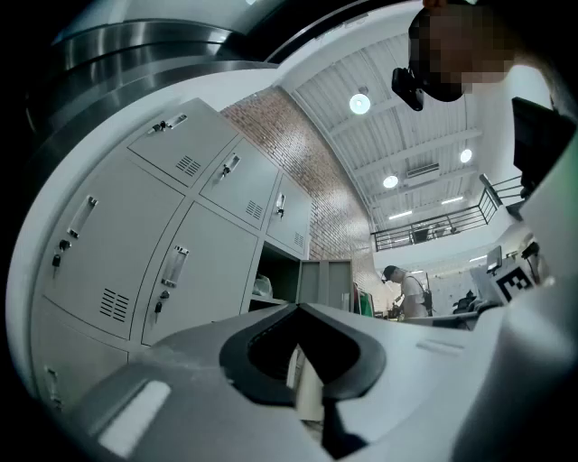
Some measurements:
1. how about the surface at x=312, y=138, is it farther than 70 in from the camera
Yes.
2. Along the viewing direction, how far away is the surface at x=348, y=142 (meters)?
The surface at x=348, y=142 sits about 3.472 m away.
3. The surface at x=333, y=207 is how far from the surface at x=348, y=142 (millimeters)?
Around 2717 mm, point to point.
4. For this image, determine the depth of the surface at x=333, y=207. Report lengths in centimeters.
It's about 233.6 cm away.
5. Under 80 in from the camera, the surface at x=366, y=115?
No.
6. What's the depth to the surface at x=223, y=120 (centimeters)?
Approximately 50.7 cm.
